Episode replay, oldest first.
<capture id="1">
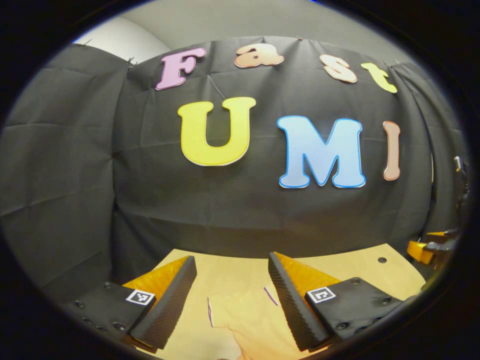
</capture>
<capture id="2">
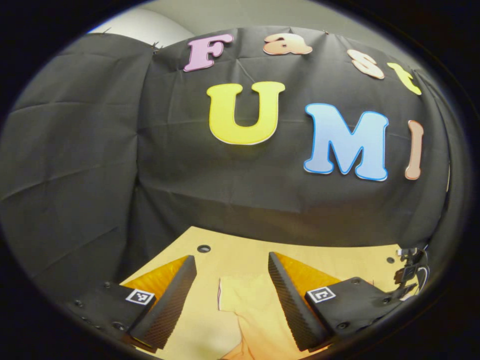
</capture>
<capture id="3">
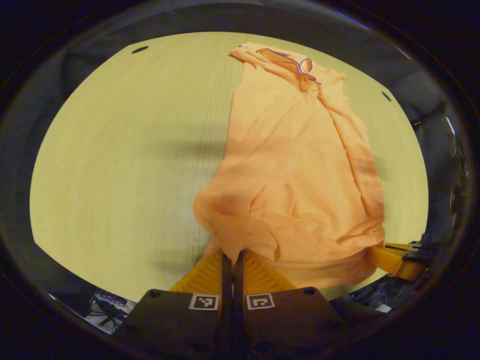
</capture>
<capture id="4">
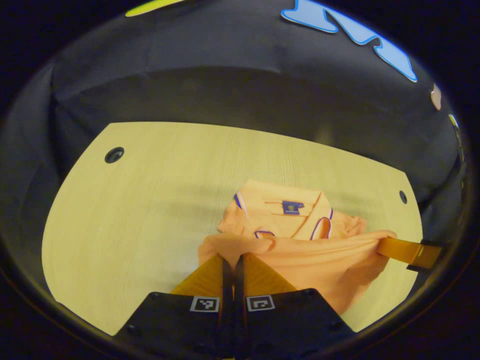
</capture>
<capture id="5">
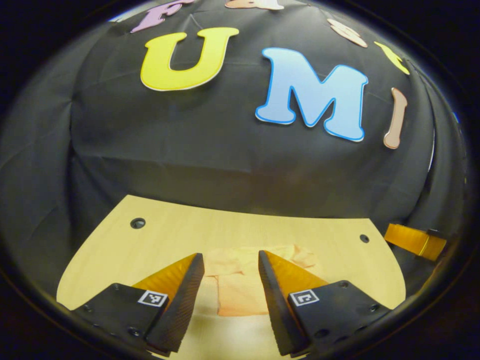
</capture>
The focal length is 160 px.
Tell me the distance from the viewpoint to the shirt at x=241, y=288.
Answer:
Looks like 31.3 centimeters.
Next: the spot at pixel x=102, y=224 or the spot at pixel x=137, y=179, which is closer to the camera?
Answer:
The spot at pixel x=102, y=224 sits closer.
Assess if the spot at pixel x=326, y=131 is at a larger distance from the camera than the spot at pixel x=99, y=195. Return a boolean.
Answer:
false
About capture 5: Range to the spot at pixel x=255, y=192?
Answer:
The camera is 57.4 centimeters from the spot at pixel x=255, y=192.
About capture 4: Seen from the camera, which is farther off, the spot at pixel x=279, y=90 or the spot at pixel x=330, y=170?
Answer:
The spot at pixel x=330, y=170 is further away.
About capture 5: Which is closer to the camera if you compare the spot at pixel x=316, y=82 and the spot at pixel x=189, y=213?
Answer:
The spot at pixel x=316, y=82, by the look of it.
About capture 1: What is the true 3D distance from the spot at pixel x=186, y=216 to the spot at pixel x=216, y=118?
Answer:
I get 53.1 centimeters.
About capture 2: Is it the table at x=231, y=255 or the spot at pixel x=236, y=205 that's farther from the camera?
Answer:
Looks like the spot at pixel x=236, y=205.
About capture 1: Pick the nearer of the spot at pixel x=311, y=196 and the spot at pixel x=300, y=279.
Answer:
The spot at pixel x=300, y=279, it seems.
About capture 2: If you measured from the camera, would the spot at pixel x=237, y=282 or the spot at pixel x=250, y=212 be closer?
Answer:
Should be the spot at pixel x=237, y=282.
